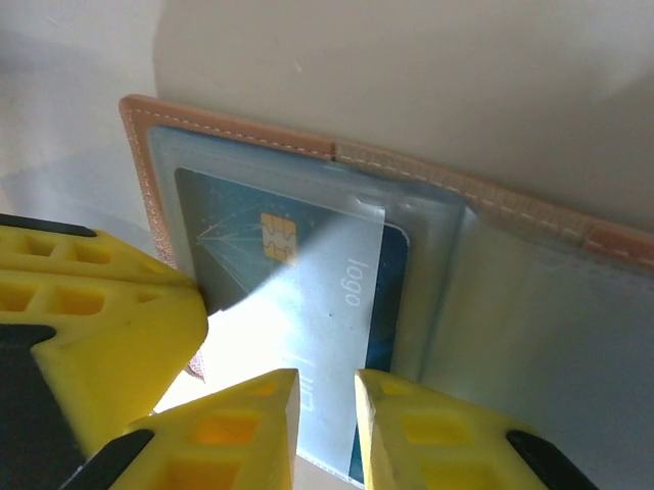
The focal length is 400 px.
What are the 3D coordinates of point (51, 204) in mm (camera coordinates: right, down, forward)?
(-111, -16, 161)

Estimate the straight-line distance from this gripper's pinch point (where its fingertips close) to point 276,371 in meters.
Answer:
0.015

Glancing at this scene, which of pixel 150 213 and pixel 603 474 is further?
pixel 150 213

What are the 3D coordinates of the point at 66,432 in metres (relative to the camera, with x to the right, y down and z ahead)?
(-0.051, 0.037, 0.078)

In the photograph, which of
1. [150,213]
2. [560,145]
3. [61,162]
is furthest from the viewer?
[61,162]

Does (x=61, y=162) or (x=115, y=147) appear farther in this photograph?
(x=61, y=162)

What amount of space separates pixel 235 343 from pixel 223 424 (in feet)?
0.141

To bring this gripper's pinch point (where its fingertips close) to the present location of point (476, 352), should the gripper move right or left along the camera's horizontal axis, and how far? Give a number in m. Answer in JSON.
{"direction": "right", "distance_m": 0.028}

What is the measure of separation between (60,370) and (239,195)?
0.153ft

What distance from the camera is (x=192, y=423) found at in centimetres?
6.7

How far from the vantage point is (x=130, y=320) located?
86 mm

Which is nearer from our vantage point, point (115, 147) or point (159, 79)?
point (159, 79)

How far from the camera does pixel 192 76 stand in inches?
3.42

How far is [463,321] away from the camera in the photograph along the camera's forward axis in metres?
0.074

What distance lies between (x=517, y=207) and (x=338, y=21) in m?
0.041

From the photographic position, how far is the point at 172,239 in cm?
10.7

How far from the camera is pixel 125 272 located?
102 mm

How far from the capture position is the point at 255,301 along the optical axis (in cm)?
9.9

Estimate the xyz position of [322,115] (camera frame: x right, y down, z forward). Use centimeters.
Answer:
(0.0, -2.4, 7.4)

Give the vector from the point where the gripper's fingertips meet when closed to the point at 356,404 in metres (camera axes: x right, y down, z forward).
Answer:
(0.006, 0.005, 0.003)

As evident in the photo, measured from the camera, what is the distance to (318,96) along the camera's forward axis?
73mm

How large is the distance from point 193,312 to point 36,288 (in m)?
0.034

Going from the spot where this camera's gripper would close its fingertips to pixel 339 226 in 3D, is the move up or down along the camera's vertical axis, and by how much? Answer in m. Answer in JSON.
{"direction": "up", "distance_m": 0.037}

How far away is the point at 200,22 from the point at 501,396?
3.73 inches

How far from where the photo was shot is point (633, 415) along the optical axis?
66 millimetres

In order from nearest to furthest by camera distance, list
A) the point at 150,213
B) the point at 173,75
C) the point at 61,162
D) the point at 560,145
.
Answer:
the point at 560,145
the point at 173,75
the point at 150,213
the point at 61,162

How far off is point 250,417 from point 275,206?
0.039 metres
